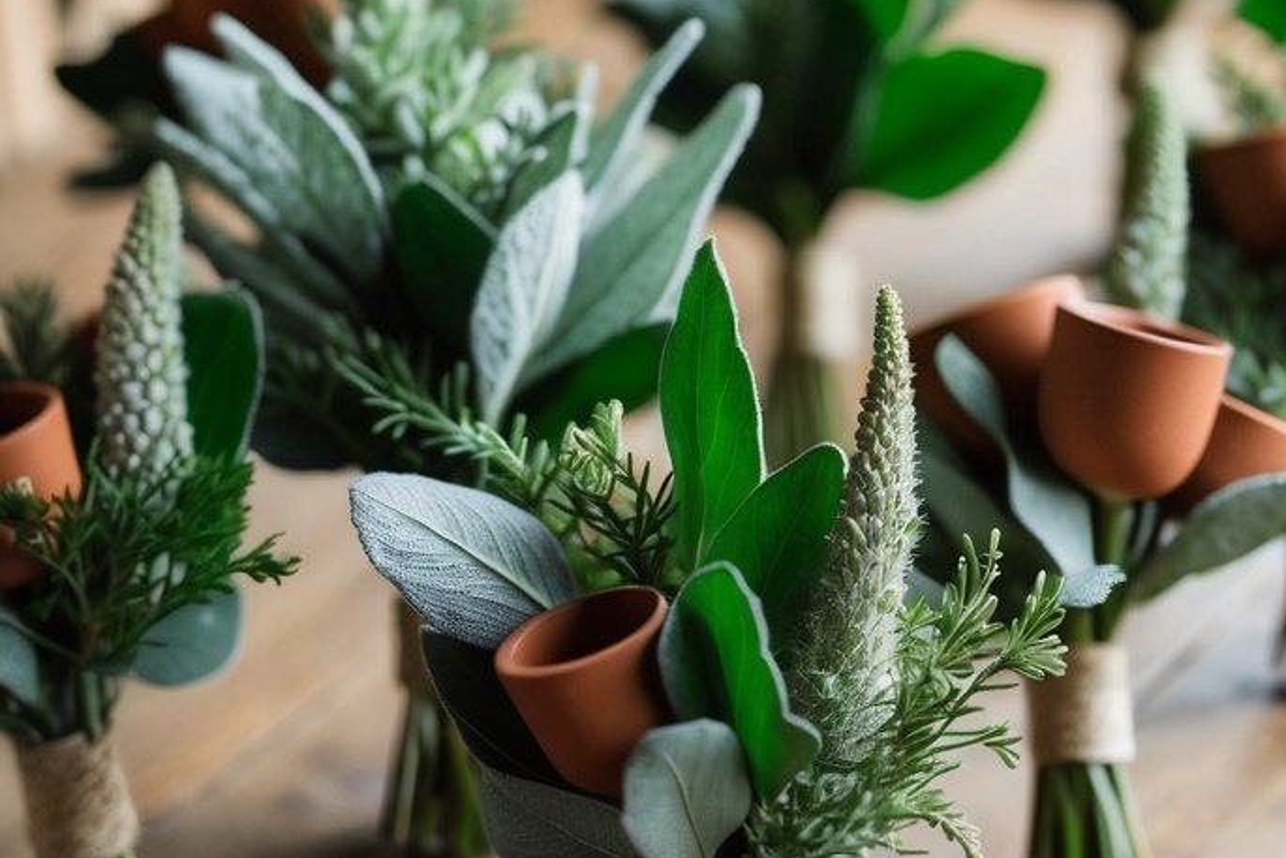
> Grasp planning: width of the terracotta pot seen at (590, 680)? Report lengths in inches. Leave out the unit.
1.2
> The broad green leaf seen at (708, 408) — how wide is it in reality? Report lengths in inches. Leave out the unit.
0.7
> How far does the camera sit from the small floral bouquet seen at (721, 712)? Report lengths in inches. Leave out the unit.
23.6
